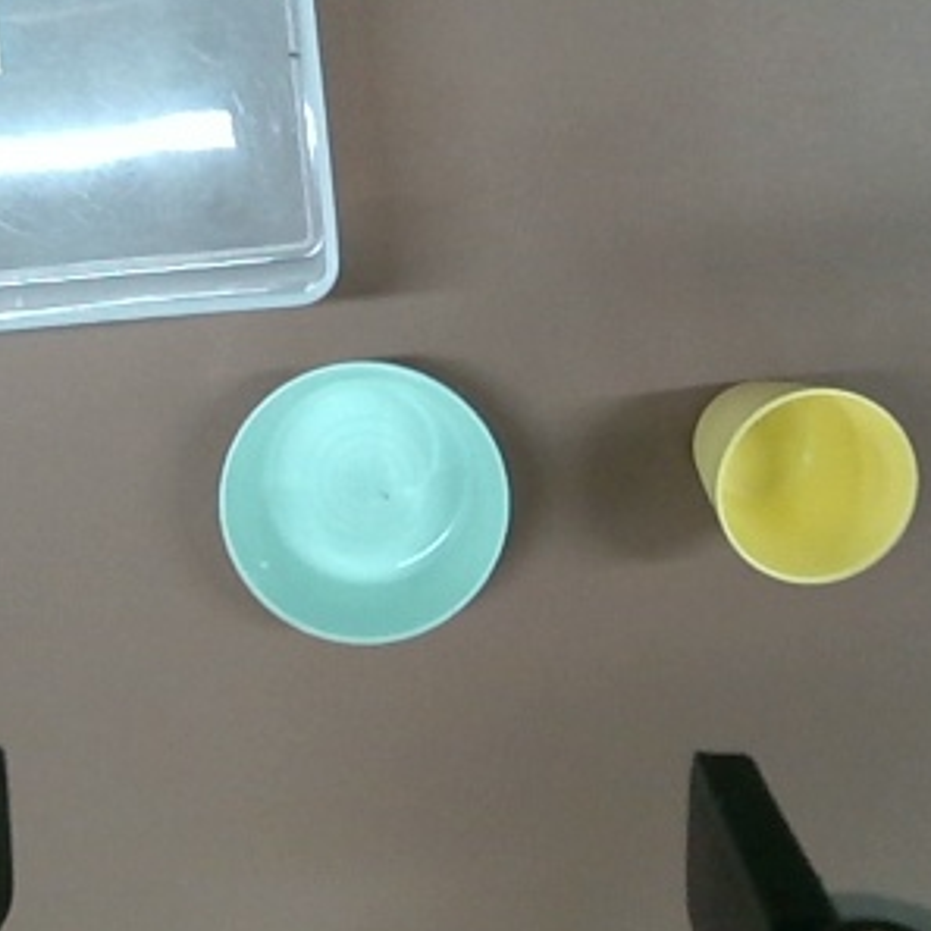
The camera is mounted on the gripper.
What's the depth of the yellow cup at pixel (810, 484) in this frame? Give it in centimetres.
Around 52.9 cm.

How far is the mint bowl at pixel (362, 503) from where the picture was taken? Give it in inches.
21.3 in or so.

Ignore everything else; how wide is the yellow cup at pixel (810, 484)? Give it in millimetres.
Around 82 mm across.

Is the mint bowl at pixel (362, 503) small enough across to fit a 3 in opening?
No

